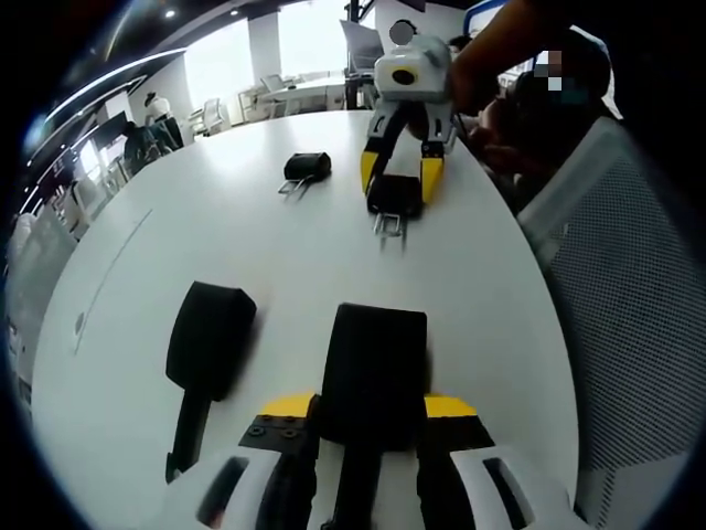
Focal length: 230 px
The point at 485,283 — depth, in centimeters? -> 17.0 cm
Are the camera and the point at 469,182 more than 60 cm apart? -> no
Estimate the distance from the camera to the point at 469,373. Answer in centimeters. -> 12.9 cm
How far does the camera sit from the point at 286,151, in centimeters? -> 34.0 cm
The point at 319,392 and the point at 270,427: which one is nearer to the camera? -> the point at 270,427
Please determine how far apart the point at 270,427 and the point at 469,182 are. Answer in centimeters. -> 32.2 cm
